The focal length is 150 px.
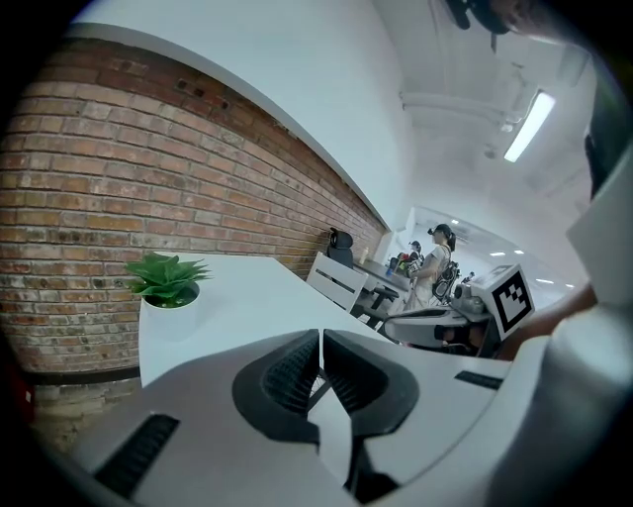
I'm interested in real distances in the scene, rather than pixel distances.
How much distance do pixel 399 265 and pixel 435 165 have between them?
2.27 m

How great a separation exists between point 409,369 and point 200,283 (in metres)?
0.54

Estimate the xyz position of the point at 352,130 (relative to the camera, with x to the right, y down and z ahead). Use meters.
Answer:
(0.226, -0.826, 0.808)

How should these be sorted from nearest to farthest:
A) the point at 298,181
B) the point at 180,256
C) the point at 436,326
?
1. the point at 436,326
2. the point at 180,256
3. the point at 298,181

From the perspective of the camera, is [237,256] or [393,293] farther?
[393,293]

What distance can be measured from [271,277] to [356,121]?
1.12m

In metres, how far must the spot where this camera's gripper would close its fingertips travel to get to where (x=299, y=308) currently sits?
0.40

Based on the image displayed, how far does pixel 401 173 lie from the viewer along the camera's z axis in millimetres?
1898

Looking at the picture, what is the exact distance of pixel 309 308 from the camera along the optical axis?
1.652 ft

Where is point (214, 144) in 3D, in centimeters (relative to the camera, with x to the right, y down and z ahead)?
(-41.3, -44.2, 44.3)

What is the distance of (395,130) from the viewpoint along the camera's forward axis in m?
1.27

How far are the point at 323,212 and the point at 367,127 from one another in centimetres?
75.7

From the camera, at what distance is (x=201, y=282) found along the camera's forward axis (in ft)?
1.32

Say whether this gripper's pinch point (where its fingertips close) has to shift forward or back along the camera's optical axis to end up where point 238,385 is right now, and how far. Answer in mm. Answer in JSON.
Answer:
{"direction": "back", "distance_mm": 65}

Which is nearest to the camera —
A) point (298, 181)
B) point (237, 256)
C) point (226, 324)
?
point (226, 324)

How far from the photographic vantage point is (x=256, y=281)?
0.55 meters

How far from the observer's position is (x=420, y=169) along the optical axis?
2439 mm

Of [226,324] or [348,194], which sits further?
[348,194]

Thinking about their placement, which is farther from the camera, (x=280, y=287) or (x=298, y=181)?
(x=298, y=181)

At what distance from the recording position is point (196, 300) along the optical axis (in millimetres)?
218

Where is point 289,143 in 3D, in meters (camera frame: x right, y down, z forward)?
(-0.155, -0.601, 0.687)

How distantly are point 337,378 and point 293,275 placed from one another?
0.66m

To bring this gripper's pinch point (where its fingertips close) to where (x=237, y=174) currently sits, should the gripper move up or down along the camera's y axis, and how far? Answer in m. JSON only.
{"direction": "up", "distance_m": 0.413}

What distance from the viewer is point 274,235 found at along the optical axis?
0.87 metres

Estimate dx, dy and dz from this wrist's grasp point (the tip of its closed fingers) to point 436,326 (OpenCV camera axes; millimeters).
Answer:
(134, 32, 33)

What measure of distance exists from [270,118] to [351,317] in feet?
3.13

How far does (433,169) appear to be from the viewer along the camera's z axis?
2296 mm
